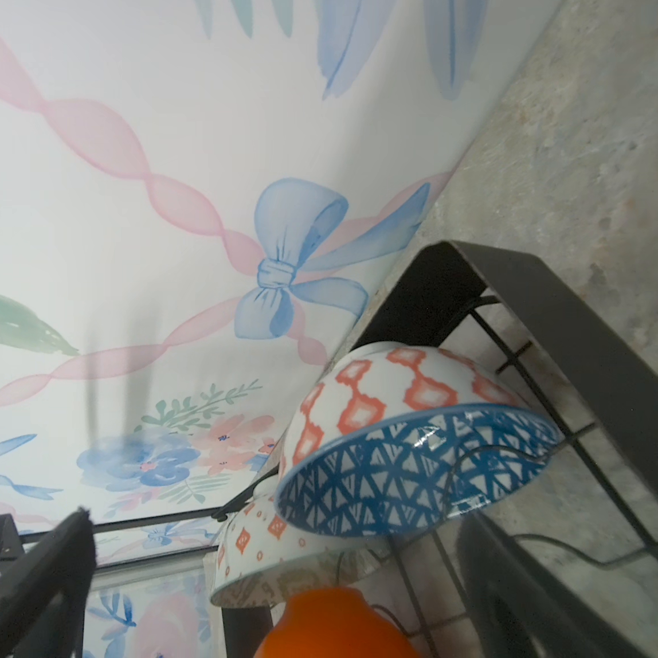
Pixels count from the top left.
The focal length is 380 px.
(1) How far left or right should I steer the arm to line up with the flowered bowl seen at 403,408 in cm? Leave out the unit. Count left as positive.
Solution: -4.3
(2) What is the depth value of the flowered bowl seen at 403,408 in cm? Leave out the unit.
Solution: 12.7
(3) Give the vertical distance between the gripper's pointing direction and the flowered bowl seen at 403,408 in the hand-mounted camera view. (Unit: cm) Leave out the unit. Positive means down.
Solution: -0.5
